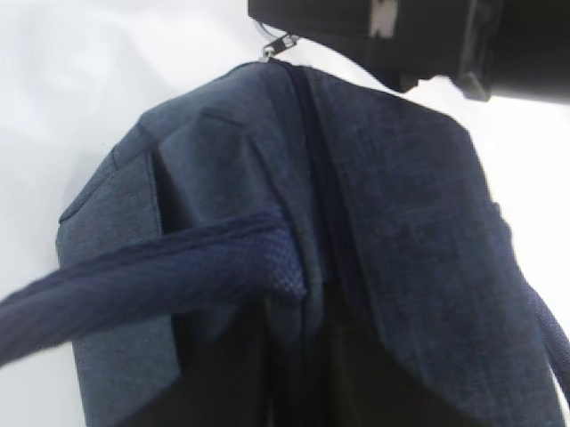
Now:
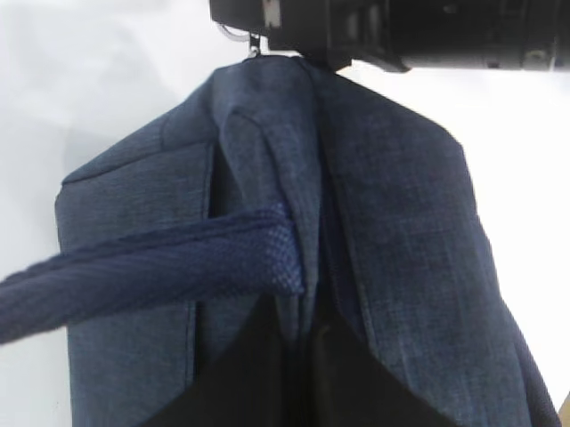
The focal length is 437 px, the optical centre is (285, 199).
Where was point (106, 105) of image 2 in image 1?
[111, 130]
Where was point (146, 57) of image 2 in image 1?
[156, 82]
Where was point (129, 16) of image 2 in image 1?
[141, 40]
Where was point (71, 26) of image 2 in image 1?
[80, 46]
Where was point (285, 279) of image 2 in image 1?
moved
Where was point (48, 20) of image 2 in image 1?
[56, 39]
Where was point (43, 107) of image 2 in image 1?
[44, 129]
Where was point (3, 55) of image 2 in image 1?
[5, 73]
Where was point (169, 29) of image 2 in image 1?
[181, 55]
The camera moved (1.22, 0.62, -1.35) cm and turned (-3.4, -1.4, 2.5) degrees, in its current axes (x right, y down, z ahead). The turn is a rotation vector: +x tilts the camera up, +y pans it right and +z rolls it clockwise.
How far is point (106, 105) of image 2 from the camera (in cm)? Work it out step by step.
In image 1: (111, 130)
Lens distortion: small
Without the rotation = (111, 130) rotated by (3.4, 1.4, -2.5) degrees = (118, 111)
Disparity in x = 118 - 106 = 12 px
Pixels from centre = 118 - 285 = -167 px
Depth = (focal length * move right - pixels from centre * move ahead) / disparity = (437 * 1.22 - (-167) * (-1.35)) / 12 = (533.14 - 225.45) / 12 = 307.69 / 12 = 25.6 cm
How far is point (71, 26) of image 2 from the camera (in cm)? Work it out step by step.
In image 1: (80, 46)
Lens distortion: small
Without the rotation = (80, 46) rotated by (3.4, 1.4, -2.5) degrees = (81, 27)
Disparity in x = 81 - 71 = 10 px
Pixels from centre = 81 - 285 = -204 px
Depth = (focal length * move right - pixels from centre * move ahead) / disparity = (437 * 1.22 - (-204) * (-1.35)) / 10 = (533.14 - 275.4) / 10 = 257.74 / 10 = 25.8 cm
